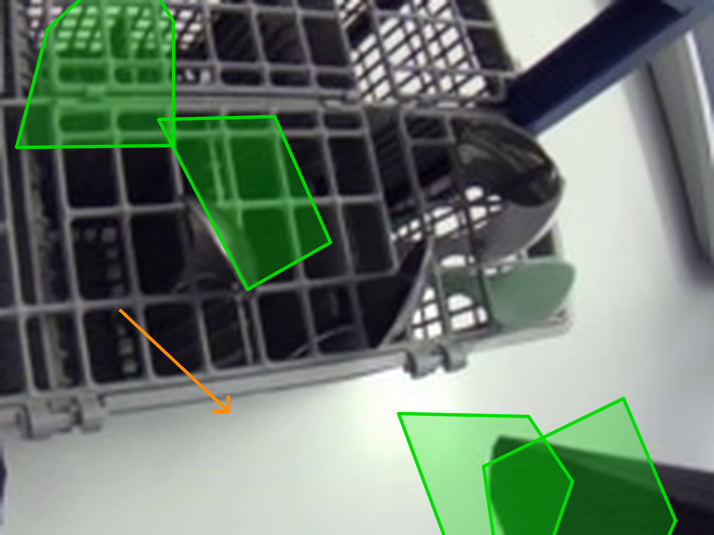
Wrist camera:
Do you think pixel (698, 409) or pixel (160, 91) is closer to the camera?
Pixel (160, 91)
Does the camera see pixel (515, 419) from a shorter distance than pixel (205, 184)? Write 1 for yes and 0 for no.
0
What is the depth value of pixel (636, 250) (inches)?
18.2 inches
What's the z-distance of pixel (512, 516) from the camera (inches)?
4.1 inches
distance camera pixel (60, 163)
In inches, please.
6.7 inches
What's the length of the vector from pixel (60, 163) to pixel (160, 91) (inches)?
1.3 inches
